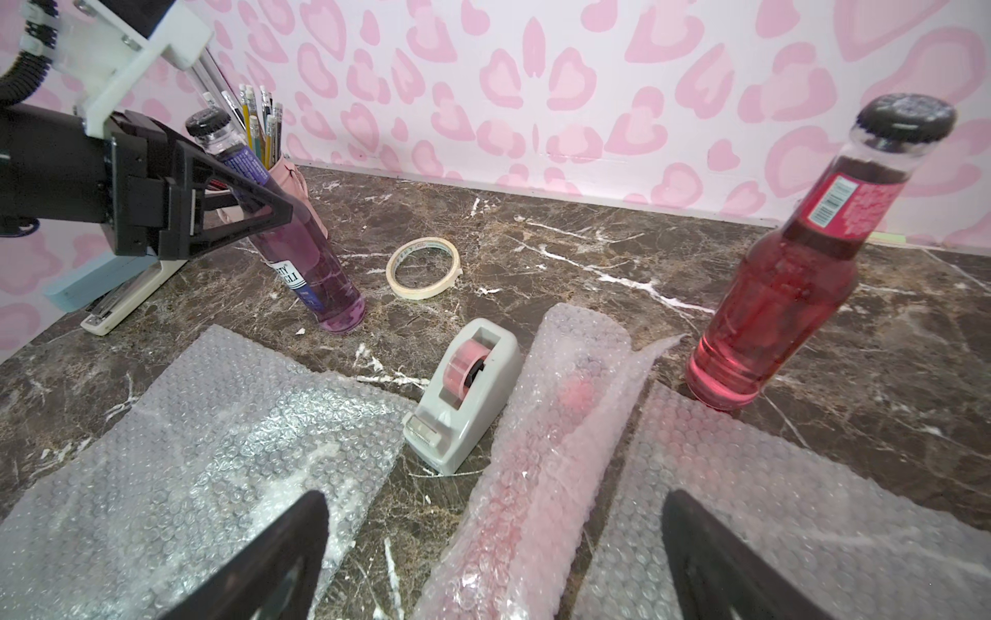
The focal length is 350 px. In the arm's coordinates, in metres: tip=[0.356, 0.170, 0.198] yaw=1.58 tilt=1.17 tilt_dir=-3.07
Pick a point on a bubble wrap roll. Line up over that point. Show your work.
Bubble wrap roll: at (500, 573)
Spot straight below the gripper: (527, 566)
Offset right in the image ~ -0.015 m
Offset up in the image ~ -0.002 m
Image right, in the arm's axes = (cos(yaw), sin(yaw)) = (cos(1.58), sin(1.58)) = (-0.009, 1.000)
Image up, in the arm's axes = (-sin(yaw), cos(yaw)) = (-1.000, -0.009)
Move = offset right * image right + offset up * image up = -0.015 * (-0.009, 1.000) + (-0.002) * (-1.000, -0.009) = (0.002, -0.015) m
Goal = tip + move = (0.356, 0.170) + (0.002, -0.015) = (0.358, 0.155) m
Length of the move = sqrt(0.002**2 + (-0.015)**2) = 0.015 m
Lined up already (within 0.02 m)? 0.015 < 0.02, so yes
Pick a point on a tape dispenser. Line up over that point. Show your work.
Tape dispenser: at (473, 382)
Spot straight below the gripper: (527, 566)
Offset right in the image ~ -0.039 m
Offset up in the image ~ 0.119 m
Image right, in the arm's axes = (cos(yaw), sin(yaw)) = (cos(1.58), sin(1.58)) = (-0.009, 1.000)
Image up, in the arm's axes = (-sin(yaw), cos(yaw)) = (-1.000, -0.009)
Move = offset right * image right + offset up * image up = -0.039 * (-0.009, 1.000) + 0.119 * (-1.000, -0.009) = (-0.119, -0.040) m
Goal = tip + move = (0.356, 0.170) + (-0.119, -0.040) = (0.237, 0.130) m
Length of the move = sqrt((-0.119)**2 + (-0.040)**2) = 0.126 m
Lined up already (within 0.02 m)? 0.126 >= 0.02, so no
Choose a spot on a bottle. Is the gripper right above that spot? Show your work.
Bottle: at (796, 276)
Spot straight below the gripper: (527, 566)
Offset right in the image ~ 0.157 m
Offset up in the image ~ 0.113 m
Image right, in the arm's axes = (cos(yaw), sin(yaw)) = (cos(1.58), sin(1.58)) = (-0.009, 1.000)
Image up, in the arm's axes = (-sin(yaw), cos(yaw)) = (-1.000, -0.009)
Move = offset right * image right + offset up * image up = 0.157 * (-0.009, 1.000) + 0.113 * (-1.000, -0.009) = (-0.114, 0.156) m
Goal = tip + move = (0.356, 0.170) + (-0.114, 0.156) = (0.242, 0.326) m
Length of the move = sqrt((-0.114)**2 + 0.156**2) = 0.193 m
Lined up (within 0.02 m)? 0.193 >= 0.02, so no
